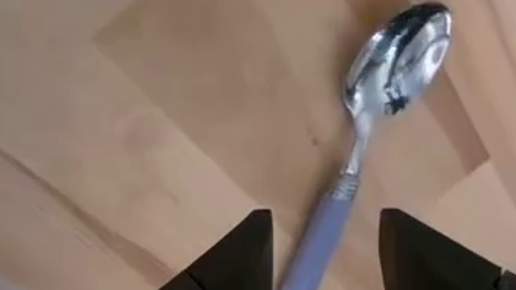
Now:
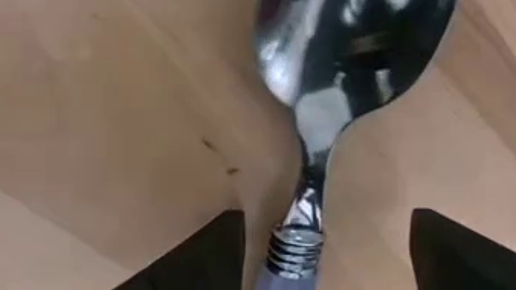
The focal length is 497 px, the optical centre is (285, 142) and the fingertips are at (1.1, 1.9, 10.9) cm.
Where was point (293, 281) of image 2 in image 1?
[340, 201]
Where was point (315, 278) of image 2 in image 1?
[351, 203]
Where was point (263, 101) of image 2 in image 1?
[344, 109]
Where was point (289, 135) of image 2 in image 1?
[350, 131]
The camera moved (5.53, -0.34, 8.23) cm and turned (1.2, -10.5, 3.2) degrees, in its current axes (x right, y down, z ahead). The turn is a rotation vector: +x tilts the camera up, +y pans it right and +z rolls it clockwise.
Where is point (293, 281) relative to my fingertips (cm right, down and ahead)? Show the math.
Match in image 1: (340, 201)
Lens distortion: small
Without the rotation = (340, 201) rotated by (-1.2, 10.5, -3.2) degrees = (439, 208)
Disparity in x = 439 - 293 = 146 px
Pixels from centre = 439 - 285 = 154 px
Depth = (focal length * move right - pixels from centre * move ahead) / disparity = (497 * 5.53 - 154 * 8.23) / 146 = (2748.41 - 1267.42) / 146 = 1480.99 / 146 = 10.1 cm
Right of the camera = (x - centre x) * depth / focal length = (293 - 285) * 10.1 / 497 = 0.2 cm
Down from the camera = (y - centre y) * depth / focal length = (281 - 142) * 10.1 / 497 = 2.8 cm
Offset = (right, down, depth) - fingertips = (0.2, 2.8, 10.1) - (1.1, 1.9, 10.9) = (-0.9, 0.9, -0.8) cm
Would closing now pinch that exact spot? yes
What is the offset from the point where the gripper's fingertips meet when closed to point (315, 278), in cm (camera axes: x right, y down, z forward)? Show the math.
Match in image 1: (351, 203)
Lens distortion: small
Without the rotation = (351, 203) rotated by (-1.2, 10.5, -3.2) degrees = (451, 210)
Disparity in x = 451 - 315 = 136 px
Pixels from centre = 451 - 285 = 166 px
Depth = (focal length * move right - pixels from centre * move ahead) / disparity = (497 * 5.53 - 166 * 8.23) / 136 = (2748.41 - 1366.18) / 136 = 1382.23 / 136 = 10.2 cm
Right of the camera = (x - centre x) * depth / focal length = (315 - 285) * 10.2 / 497 = 0.6 cm
Down from the camera = (y - centre y) * depth / focal length = (278 - 142) * 10.2 / 497 = 2.8 cm
Offset = (right, down, depth) - fingertips = (0.6, 2.8, 10.2) - (1.1, 1.9, 10.9) = (-0.5, 0.9, -0.7) cm
Would closing now pinch that exact spot? yes
